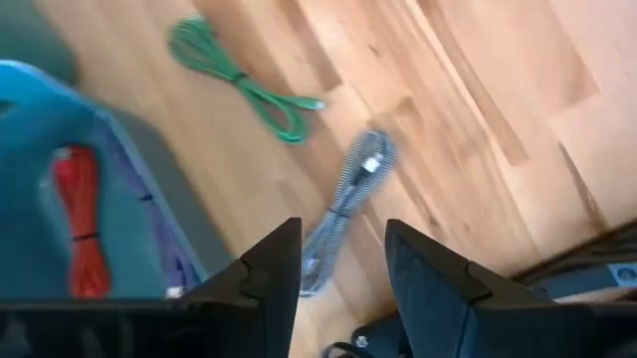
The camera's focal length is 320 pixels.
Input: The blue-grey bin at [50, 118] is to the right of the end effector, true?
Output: No.
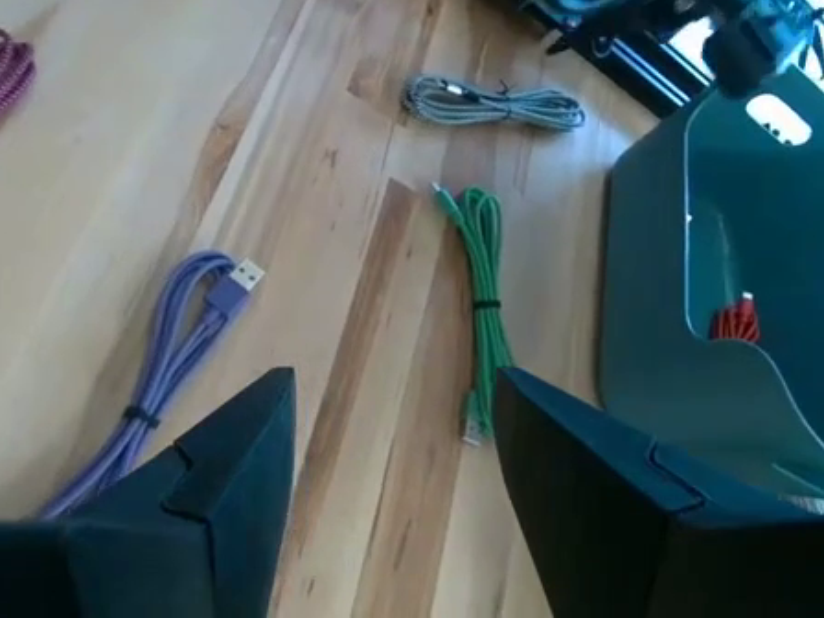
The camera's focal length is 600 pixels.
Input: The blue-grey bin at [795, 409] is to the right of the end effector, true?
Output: Yes.
